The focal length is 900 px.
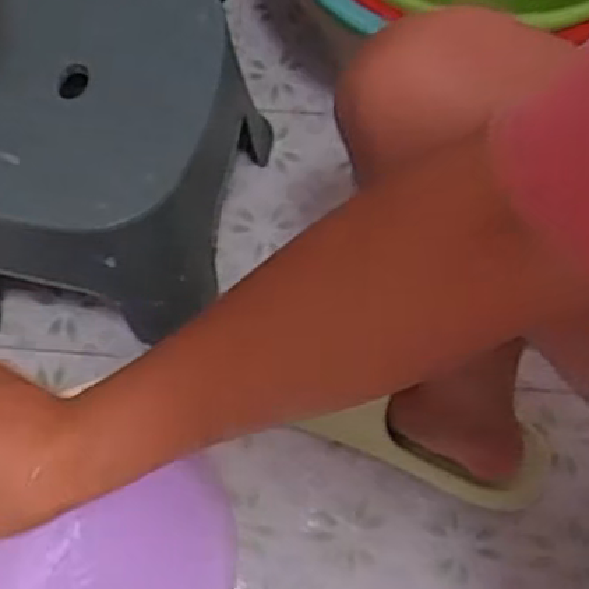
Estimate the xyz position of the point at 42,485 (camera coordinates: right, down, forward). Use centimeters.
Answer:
(-11.2, 8.4, 40.0)

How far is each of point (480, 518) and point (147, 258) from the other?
0.408 meters

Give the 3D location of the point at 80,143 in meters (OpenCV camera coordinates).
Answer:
(-0.171, -0.121, 0.699)

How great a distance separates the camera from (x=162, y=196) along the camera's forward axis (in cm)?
68.2

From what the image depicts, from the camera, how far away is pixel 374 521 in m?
0.877

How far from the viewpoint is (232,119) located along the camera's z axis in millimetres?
808

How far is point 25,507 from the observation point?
15.92 inches

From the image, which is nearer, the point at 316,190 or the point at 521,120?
the point at 521,120

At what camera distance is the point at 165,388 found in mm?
392

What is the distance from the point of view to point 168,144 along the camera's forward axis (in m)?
0.701

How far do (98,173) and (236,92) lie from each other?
7.74 inches

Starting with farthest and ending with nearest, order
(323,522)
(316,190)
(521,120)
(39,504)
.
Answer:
1. (316,190)
2. (323,522)
3. (39,504)
4. (521,120)

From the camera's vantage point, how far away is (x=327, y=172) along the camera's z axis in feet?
3.356

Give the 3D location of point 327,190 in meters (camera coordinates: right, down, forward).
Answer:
(0.037, -0.118, 1.014)

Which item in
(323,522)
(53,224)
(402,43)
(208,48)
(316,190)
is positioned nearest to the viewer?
(402,43)

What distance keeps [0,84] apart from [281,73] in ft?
1.368

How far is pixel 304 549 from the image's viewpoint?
2.797 ft

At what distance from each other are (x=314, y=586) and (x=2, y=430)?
1.686ft

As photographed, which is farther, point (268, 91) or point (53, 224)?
point (268, 91)

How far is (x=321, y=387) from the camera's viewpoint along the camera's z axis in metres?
0.391

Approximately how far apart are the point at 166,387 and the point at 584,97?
0.205m

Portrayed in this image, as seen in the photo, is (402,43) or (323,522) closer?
(402,43)

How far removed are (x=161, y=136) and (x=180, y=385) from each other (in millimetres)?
360
